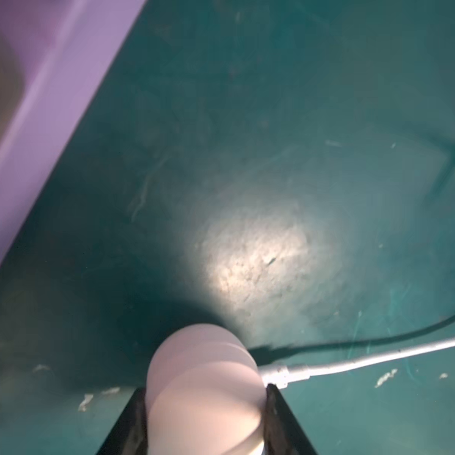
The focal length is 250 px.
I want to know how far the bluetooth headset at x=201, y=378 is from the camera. 0.075 m
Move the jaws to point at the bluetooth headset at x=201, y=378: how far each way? Left: 0.001 m, up: 0.022 m
